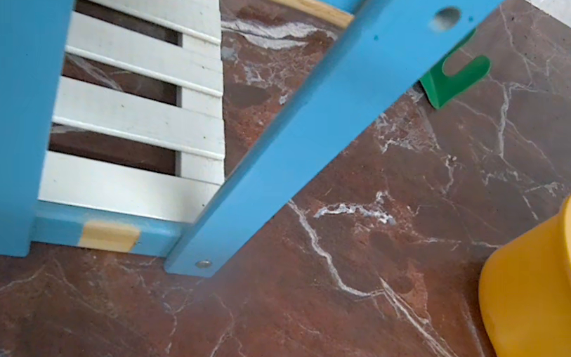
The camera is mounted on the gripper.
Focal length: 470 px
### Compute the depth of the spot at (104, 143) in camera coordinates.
about 190 mm

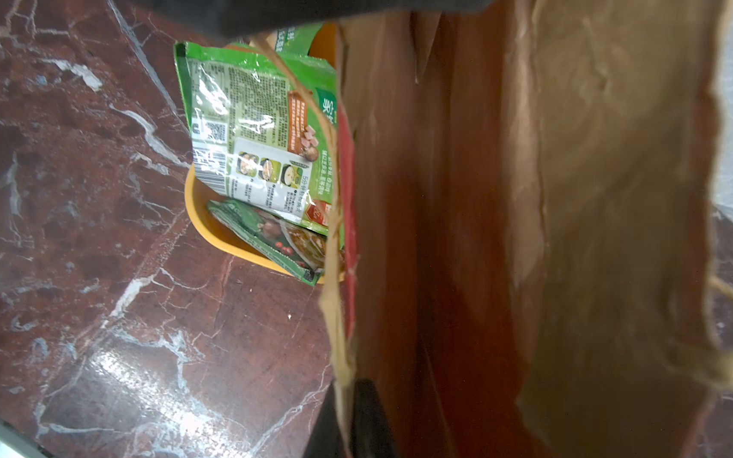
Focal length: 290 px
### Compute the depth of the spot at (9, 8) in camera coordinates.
about 259 mm

